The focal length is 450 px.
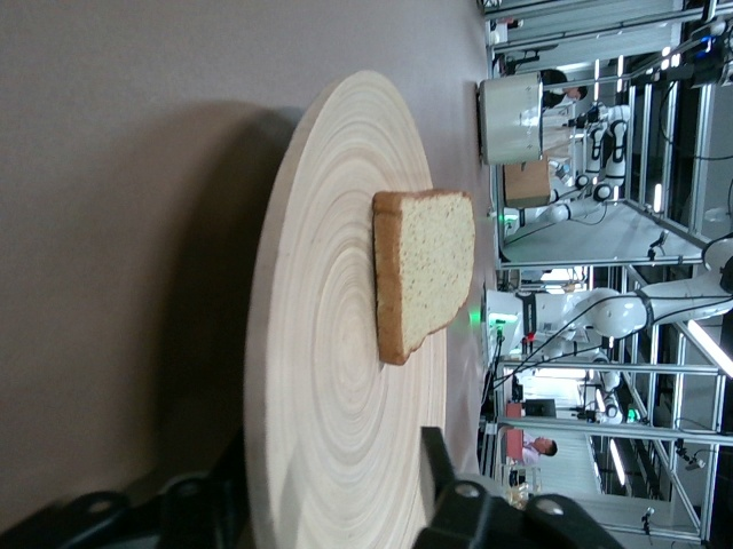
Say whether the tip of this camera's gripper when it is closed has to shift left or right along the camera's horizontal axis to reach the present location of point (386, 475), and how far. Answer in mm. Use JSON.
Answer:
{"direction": "right", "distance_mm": 21}

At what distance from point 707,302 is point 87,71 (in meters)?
1.393

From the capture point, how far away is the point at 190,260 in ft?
0.496

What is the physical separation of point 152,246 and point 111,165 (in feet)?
0.085

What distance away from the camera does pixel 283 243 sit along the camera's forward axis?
134mm

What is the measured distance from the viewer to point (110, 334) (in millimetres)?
120

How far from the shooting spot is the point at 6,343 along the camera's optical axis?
9.6 centimetres

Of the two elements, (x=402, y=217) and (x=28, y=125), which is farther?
(x=402, y=217)

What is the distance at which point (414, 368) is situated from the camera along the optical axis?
362 mm

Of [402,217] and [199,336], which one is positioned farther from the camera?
[402,217]

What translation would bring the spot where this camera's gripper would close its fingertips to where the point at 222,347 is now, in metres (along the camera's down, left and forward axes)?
(-0.037, 0.045, 0.002)

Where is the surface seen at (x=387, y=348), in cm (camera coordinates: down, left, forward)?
(4.7, -1.2, 30.2)

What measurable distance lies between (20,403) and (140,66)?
99mm

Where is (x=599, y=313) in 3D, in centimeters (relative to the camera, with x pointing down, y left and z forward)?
(9.3, -61.3, 118.0)

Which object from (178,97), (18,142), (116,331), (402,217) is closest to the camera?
(18,142)

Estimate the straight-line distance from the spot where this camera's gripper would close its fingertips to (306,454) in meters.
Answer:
0.024

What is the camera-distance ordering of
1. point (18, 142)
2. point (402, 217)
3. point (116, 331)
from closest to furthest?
1. point (18, 142)
2. point (116, 331)
3. point (402, 217)

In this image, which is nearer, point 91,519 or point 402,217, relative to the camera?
point 91,519

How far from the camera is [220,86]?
16.9 centimetres

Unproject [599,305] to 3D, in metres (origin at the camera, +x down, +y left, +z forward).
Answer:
(0.072, -0.615, 1.184)

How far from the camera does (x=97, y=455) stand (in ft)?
0.379

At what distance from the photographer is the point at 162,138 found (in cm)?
14.0

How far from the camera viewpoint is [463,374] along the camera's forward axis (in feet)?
2.727

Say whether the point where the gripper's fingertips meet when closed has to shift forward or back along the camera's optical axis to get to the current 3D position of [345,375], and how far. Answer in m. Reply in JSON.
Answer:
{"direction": "forward", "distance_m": 0.084}

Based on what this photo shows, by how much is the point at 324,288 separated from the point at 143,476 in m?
0.113

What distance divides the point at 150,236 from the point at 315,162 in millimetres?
70

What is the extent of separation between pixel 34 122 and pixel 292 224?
70 mm
